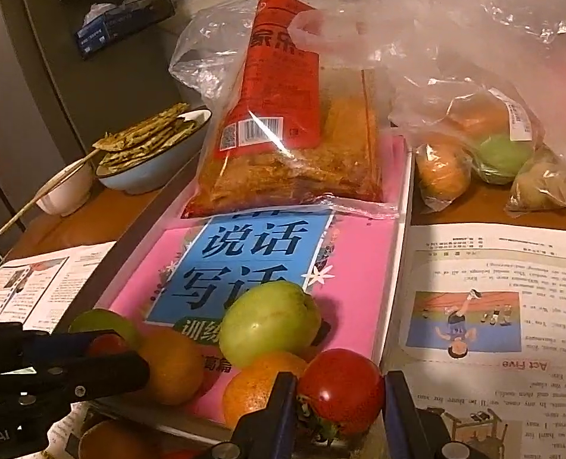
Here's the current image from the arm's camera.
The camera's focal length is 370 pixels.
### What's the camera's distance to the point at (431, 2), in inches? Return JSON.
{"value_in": 8}

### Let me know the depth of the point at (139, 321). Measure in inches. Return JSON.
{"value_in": 9}

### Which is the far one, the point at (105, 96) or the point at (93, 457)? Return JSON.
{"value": "point at (105, 96)"}

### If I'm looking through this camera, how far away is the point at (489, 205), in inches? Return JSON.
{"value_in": 9}

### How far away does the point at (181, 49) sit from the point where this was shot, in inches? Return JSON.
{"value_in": 18}

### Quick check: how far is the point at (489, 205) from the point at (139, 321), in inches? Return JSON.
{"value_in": 11}

